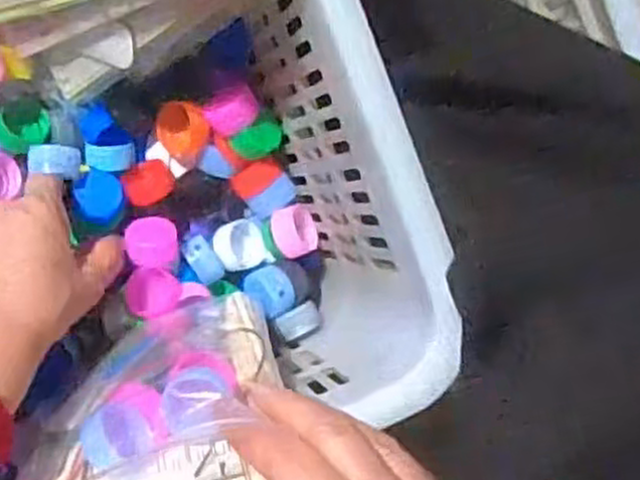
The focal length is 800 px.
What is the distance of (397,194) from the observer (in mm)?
390

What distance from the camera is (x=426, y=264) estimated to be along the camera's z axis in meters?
0.39

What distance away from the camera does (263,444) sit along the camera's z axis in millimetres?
293

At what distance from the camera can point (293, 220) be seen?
1.683ft

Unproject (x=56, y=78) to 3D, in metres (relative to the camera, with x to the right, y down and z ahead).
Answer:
(-0.163, -0.100, 0.478)

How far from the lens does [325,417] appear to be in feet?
0.99

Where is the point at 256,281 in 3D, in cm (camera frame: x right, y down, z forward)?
(-4.1, 2.6, 50.7)

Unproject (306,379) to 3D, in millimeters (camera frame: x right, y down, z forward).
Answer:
(-9, 78, 446)

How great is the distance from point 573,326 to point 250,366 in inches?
5.83

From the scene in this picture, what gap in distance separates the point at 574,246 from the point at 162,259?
0.24m

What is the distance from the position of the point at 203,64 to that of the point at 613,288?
264 mm

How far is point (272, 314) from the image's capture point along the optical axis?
502 mm

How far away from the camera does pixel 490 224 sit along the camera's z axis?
37.5cm

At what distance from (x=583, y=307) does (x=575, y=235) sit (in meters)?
0.03

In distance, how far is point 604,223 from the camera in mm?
350

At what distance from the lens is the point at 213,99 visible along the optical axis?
48.8 cm
